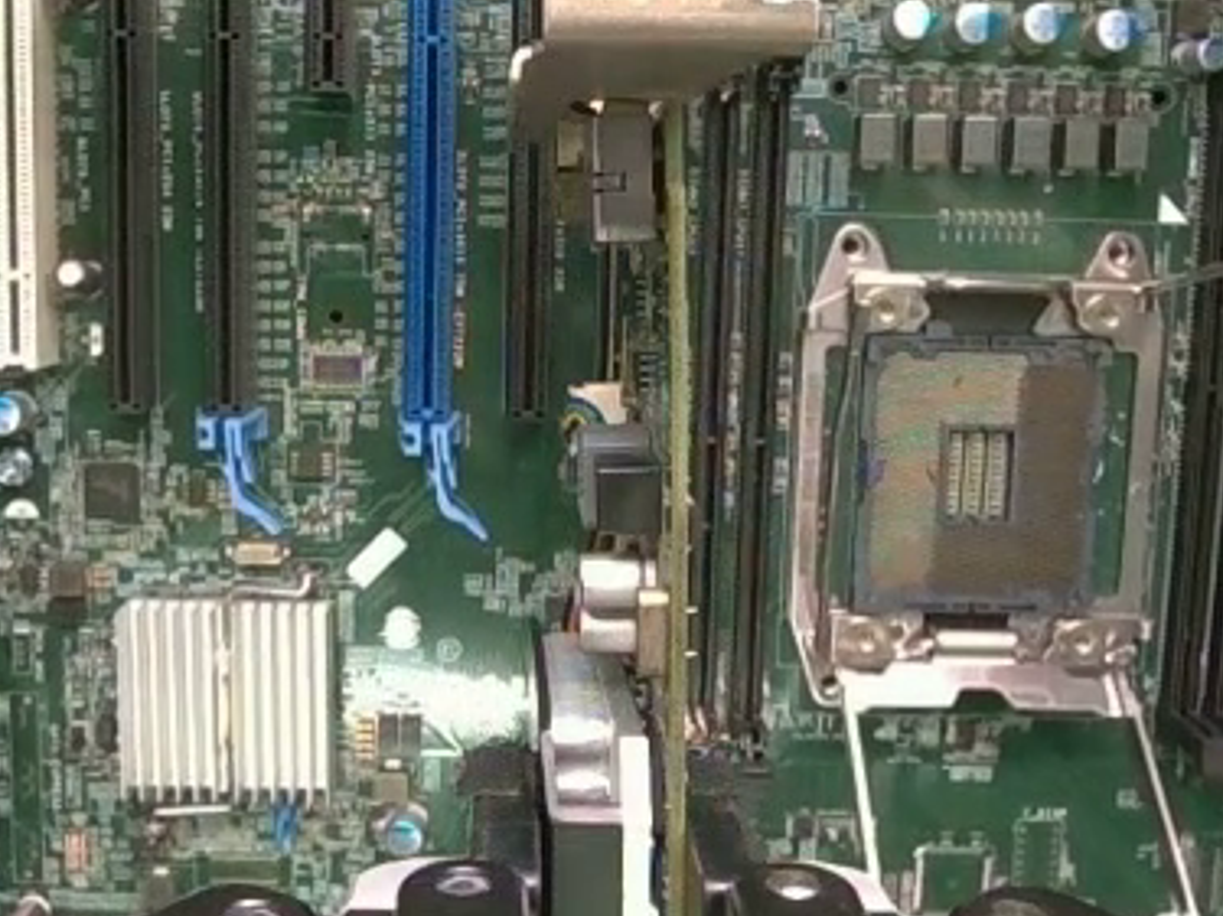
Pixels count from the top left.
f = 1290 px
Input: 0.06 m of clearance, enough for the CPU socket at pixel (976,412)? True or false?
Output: false
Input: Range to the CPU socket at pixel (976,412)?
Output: 0.270 m
